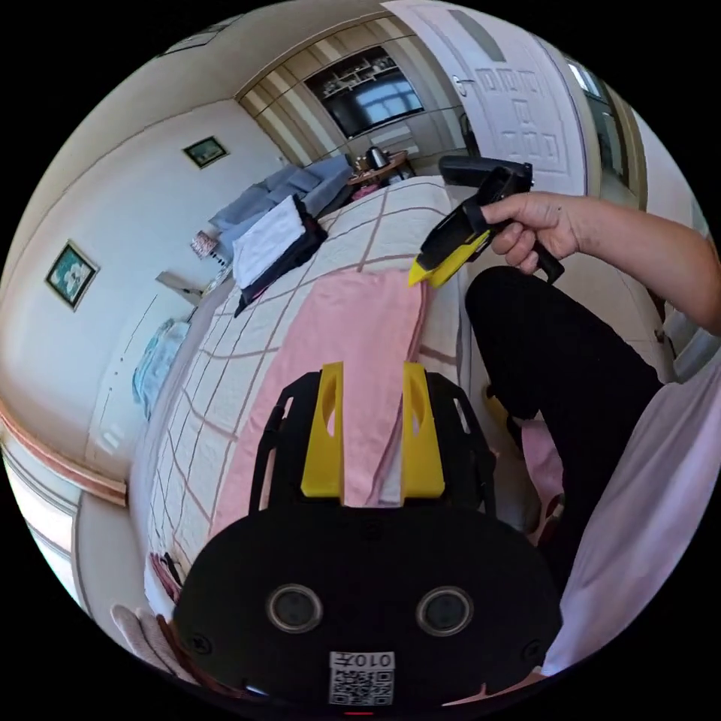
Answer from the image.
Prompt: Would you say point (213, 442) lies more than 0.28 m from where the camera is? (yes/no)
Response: Yes

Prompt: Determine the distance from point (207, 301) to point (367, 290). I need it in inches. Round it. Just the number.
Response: 61

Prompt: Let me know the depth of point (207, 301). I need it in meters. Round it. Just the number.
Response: 1.29

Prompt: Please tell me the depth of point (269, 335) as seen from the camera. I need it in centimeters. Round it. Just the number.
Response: 48

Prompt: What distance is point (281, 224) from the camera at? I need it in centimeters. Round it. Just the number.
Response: 56

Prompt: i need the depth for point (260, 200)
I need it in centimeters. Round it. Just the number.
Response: 187

